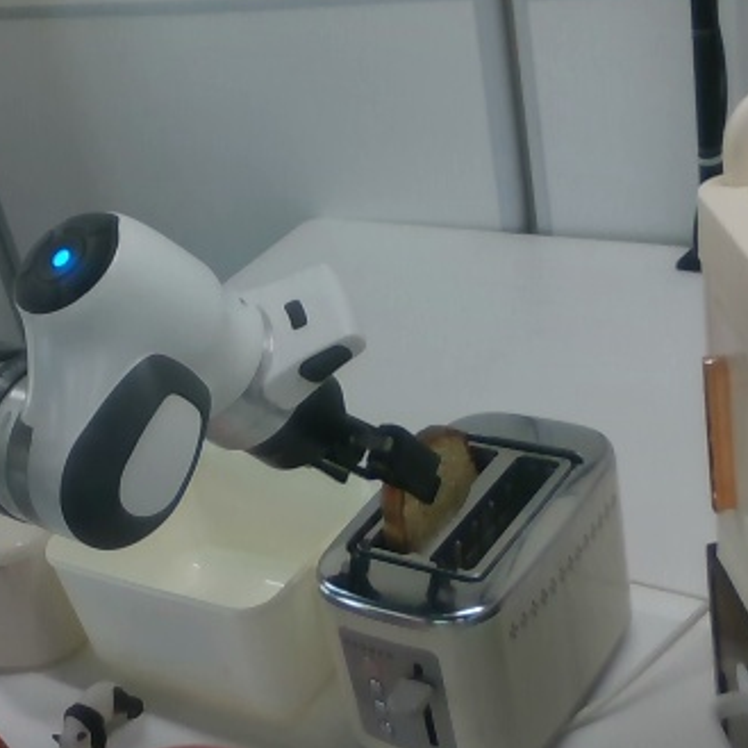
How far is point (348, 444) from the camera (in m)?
0.90
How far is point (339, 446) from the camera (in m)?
0.90
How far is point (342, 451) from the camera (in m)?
0.91
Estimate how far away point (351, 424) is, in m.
0.90
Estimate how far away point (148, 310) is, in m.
0.74
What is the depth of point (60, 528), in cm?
76.2
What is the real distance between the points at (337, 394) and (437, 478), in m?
0.12
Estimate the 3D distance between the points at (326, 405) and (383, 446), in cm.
4.6
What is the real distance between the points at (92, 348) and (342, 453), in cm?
23.8
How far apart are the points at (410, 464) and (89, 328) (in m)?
0.27
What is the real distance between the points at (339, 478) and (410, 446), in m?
0.13
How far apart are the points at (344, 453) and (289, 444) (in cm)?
5.4
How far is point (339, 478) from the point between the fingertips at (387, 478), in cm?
4.0
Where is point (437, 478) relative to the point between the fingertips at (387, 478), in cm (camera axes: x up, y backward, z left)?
0.0, 4.2, -3.1
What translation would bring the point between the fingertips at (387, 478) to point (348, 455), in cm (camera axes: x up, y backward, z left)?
1.5, 9.2, 3.4
